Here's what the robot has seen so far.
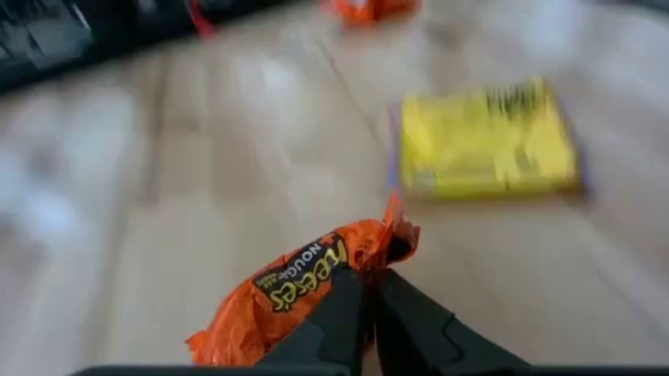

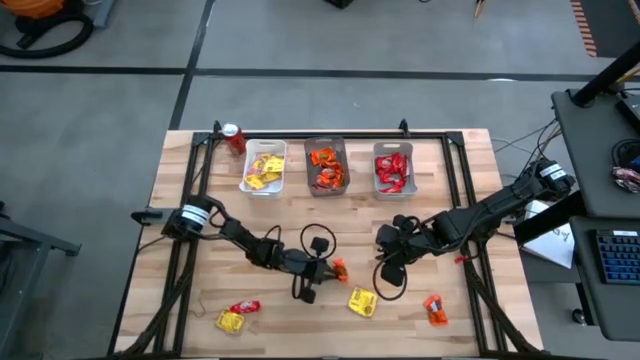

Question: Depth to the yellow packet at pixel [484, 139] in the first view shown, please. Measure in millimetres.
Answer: 167 mm

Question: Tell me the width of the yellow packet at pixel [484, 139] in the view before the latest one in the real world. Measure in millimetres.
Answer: 76 mm

